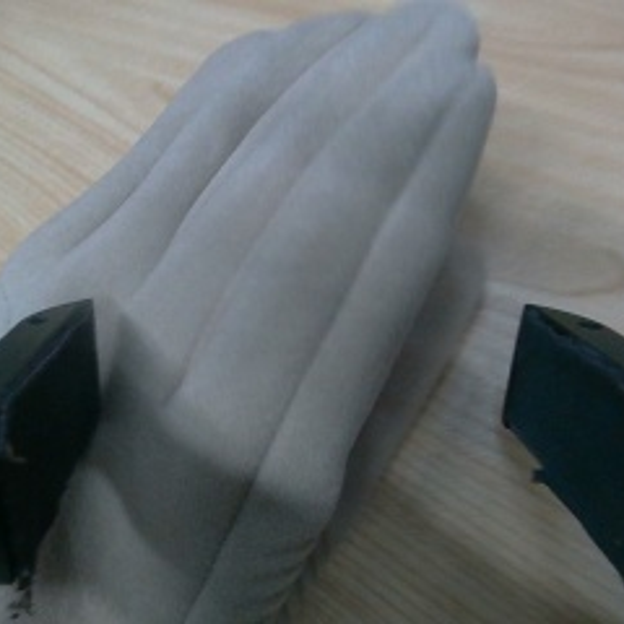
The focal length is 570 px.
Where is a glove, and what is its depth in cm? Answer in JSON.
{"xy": [253, 245], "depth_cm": 9.8}
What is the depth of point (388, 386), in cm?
11.6
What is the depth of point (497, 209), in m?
0.127
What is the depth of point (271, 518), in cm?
8.5
